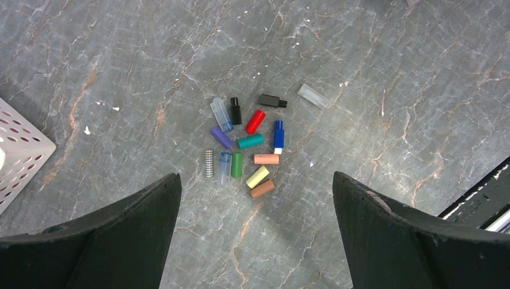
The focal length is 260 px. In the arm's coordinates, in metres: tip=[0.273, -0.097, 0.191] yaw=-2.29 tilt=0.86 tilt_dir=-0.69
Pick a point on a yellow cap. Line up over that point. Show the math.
Yellow cap: at (261, 174)
Spot straight below the gripper: (261, 157)
Gap right in the image ≈ 0.001 m
Gap up in the image ≈ -0.022 m
Image right, in the arm's axes = (cos(yaw), sin(yaw)) = (cos(-2.29), sin(-2.29)) = (-0.659, -0.752)
Image up, in the arm's axes = (-sin(yaw), cos(yaw)) = (0.752, -0.659)
Move = gap right × image right + gap up × image up = 0.001 × (-0.659, -0.752) + (-0.022) × (0.752, -0.659) = (-0.017, 0.014) m
Goal = tip + move = (0.273, -0.097) + (-0.017, 0.014) = (0.256, -0.083) m
Distance to move = √((-0.017)² + 0.014²) = 0.022 m
Lined up already (within 0.02 m)? 0.022 ≥ 0.02, so no
